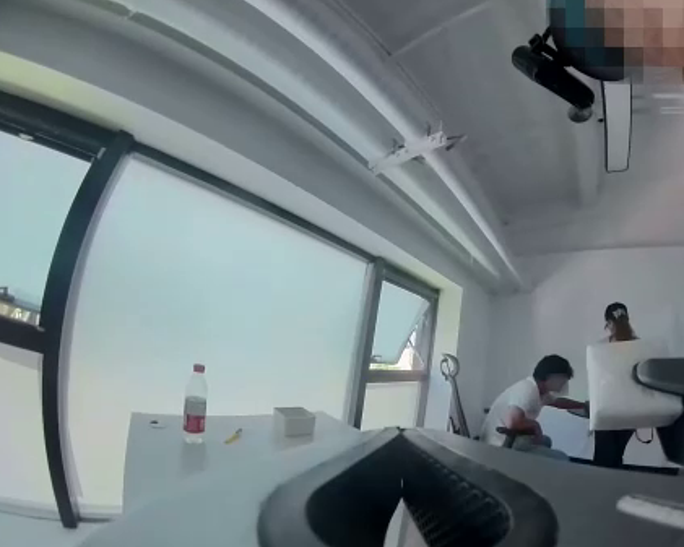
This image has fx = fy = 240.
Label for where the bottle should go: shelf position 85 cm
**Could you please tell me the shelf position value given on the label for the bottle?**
85 cm

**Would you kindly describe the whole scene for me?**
This is a bright room with white walls, exposed pipes along the ceiling and large dark-framed windows. A pale table by the windows holds a few small items, while two people are in the background on the right, one of them seated. Dark gripper parts fill the bottom of the view.

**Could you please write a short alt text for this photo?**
A wide-angle view of a bright white room with large windows, a table holding a few items, and two people in the background.

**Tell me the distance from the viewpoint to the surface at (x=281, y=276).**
The depth is 4.9ft.

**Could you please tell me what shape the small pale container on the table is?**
It is box-shaped, with a rectangular outline.

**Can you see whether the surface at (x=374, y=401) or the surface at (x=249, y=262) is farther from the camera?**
Looks like the surface at (x=374, y=401).

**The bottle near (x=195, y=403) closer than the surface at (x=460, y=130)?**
Yes

